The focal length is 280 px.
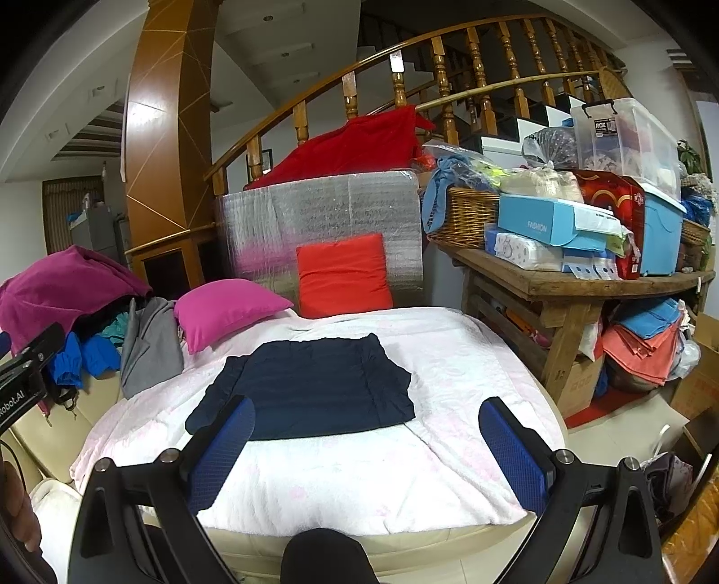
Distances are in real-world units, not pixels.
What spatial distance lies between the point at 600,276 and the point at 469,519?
2.360ft

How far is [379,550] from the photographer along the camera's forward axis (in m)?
0.33

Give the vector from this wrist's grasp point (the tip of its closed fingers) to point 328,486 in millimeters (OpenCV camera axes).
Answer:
(-64, 263, 288)

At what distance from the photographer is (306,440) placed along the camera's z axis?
1.702 feet

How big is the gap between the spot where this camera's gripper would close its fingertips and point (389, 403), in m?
0.43

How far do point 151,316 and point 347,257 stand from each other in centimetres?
90.1

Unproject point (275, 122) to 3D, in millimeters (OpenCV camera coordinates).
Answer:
(-457, -996, 1105)

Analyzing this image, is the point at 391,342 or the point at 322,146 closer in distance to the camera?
the point at 391,342

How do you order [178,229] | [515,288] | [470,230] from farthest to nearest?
[178,229] → [470,230] → [515,288]

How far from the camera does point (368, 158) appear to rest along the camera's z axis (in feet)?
3.77

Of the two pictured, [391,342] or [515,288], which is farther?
[391,342]

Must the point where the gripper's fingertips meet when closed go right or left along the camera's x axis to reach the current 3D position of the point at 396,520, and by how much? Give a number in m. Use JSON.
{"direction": "right", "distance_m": 0.051}

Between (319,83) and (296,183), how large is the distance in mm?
582

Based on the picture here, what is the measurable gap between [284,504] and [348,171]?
1281mm

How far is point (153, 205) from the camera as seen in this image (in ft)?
3.09

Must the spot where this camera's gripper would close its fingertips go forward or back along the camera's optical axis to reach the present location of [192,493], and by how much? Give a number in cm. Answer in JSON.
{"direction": "back", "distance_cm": 7.1}

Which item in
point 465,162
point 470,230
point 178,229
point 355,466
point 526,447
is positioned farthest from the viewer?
point 178,229

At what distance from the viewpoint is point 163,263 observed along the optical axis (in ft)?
3.47

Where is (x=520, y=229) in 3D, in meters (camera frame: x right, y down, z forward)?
(0.443, -0.247, 0.667)

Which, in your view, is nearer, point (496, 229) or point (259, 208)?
point (496, 229)

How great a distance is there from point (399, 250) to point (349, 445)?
3.331ft

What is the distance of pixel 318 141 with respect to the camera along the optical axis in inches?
43.79

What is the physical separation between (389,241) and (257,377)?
92.5 cm

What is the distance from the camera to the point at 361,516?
368mm

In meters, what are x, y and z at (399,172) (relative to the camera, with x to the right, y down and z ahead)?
(0.161, -0.658, 1.136)

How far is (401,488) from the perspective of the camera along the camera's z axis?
405 millimetres

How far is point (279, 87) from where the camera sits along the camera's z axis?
2964 mm
